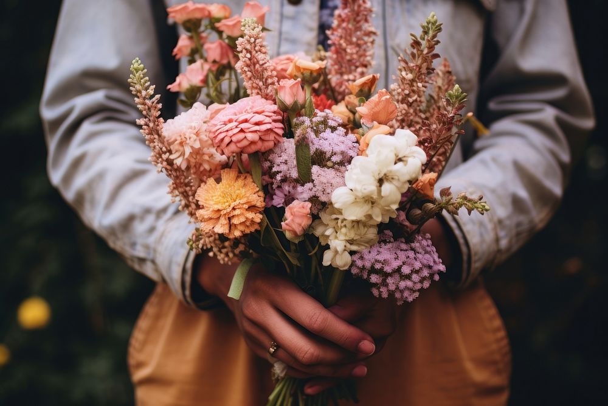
Next, the distance between the white flower cluster located at 368,196 and the purple flower cluster located at 321,159. A rough figure will do. From the white flower cluster located at 368,196 to the purple flower cluster located at 321,159 it is 6 centimeters.
How far back from the lens is the spot at pixel 150,114? A rough figure will do. Measured from the camera, the spot at pixel 150,114 is 67 centimeters away.
Report the depth value at the white flower cluster located at 368,196. A rough figure will do. Measured from the camera, the white flower cluster located at 368,196 is 64 centimeters away.
Which of the dried flower stem located at 158,140 and the spot at pixel 408,332 is the camera farther from? From the camera's viewpoint, the farther of the dried flower stem located at 158,140 and the spot at pixel 408,332 is the spot at pixel 408,332.
Would you say the purple flower cluster located at 321,159 lies more than 30 centimeters from where the camera is? (yes/no) Yes.
Pick the nearer of the spot at pixel 304,140 and the spot at pixel 124,5. Looking at the spot at pixel 304,140 and the spot at pixel 124,5, the camera sits closer to the spot at pixel 304,140.
